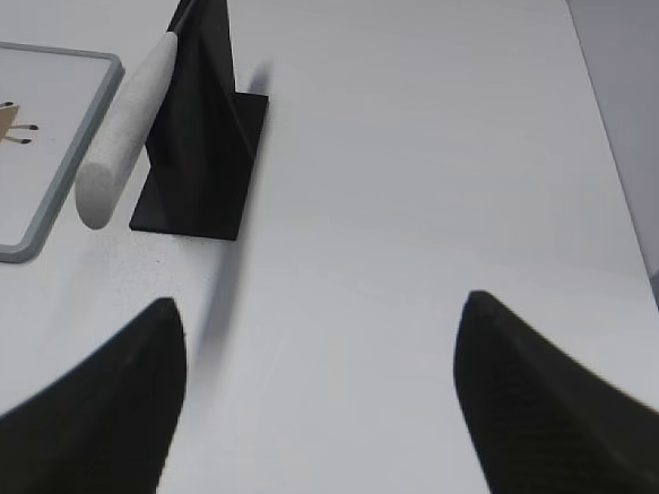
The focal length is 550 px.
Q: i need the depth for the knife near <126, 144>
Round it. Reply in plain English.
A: 0.26 metres, roughly.
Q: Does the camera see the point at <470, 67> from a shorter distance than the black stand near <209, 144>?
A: No
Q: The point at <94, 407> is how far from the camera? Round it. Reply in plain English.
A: 0.08 metres, roughly.
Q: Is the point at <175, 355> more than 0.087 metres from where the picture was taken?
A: Yes
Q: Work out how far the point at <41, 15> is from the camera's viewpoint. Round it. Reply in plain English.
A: 0.53 metres or so.
